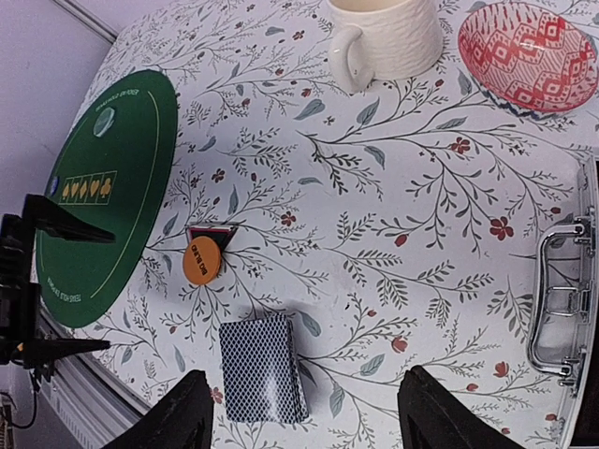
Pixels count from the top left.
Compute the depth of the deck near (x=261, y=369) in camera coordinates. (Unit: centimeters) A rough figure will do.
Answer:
23 centimeters
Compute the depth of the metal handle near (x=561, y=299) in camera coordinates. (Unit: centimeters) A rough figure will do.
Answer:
17 centimeters
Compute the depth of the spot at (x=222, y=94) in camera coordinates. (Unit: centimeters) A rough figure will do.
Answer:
37 centimeters
